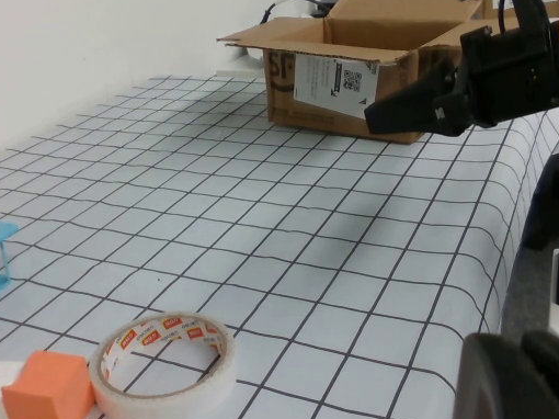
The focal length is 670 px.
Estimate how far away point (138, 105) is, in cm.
102.8
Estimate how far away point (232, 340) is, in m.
0.42
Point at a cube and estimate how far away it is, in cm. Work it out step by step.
Position in the image: (48, 401)
Endpoints: (2, 388), (93, 403)
Size in the image = √((93 − 2)² + (403 − 388)²) = 92 px
Real size ≈ 5.3 cm
Depth = focal length × real size ÷ size in the image = 670 × 5.3 ÷ 92 = 38.6 cm
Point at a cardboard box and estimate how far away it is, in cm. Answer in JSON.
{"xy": [375, 34], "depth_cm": 89.5}
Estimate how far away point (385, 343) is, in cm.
43.6
